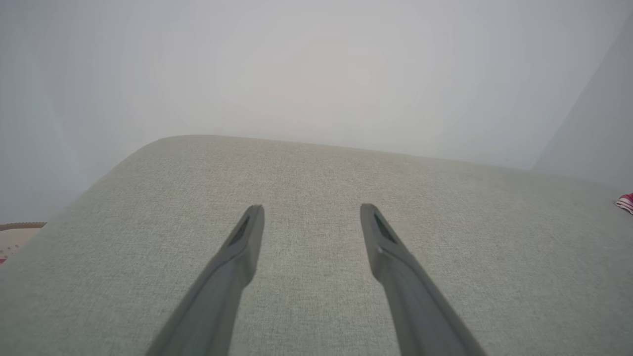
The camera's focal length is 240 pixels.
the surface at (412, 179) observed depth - 14.4 inches
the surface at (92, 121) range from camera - 24.3 inches
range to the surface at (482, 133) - 26.4 inches
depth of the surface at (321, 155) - 16.2 inches
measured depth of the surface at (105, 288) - 7.5 inches
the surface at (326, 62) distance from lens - 21.8 inches
